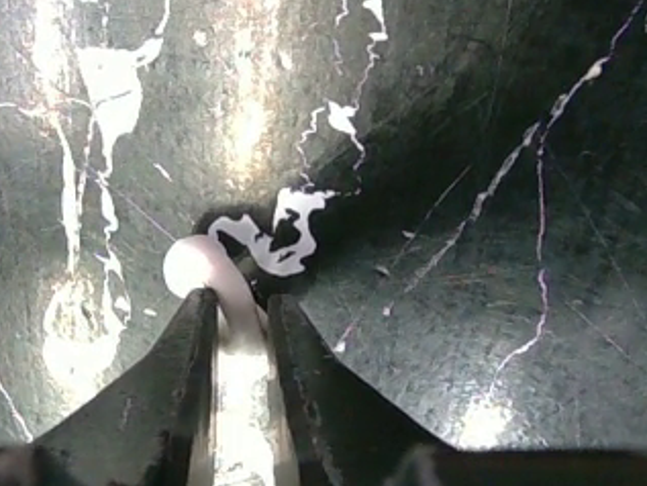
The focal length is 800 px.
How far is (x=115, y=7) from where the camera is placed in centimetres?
13.9

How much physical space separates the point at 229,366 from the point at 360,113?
65 mm

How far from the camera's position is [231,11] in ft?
0.434

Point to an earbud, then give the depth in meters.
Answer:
(192,266), 0.160 meters

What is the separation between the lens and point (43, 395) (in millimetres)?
203

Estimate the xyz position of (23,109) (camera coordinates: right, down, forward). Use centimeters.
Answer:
(-6.1, -2.7, 15.8)

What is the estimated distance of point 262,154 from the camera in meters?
0.145

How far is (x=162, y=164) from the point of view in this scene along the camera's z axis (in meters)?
0.153

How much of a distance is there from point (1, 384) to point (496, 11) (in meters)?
0.160

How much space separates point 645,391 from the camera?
144mm

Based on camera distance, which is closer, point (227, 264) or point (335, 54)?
point (335, 54)

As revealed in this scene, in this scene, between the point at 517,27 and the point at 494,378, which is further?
the point at 494,378

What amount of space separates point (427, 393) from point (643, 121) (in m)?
0.067

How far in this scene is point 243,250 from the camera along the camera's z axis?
6.19 inches

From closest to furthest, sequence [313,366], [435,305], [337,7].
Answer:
[313,366], [337,7], [435,305]

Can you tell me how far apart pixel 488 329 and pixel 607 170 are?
0.037m

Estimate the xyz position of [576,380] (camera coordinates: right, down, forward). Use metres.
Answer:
(0.045, 0.024, 0.148)

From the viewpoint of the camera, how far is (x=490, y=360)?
15.2 cm
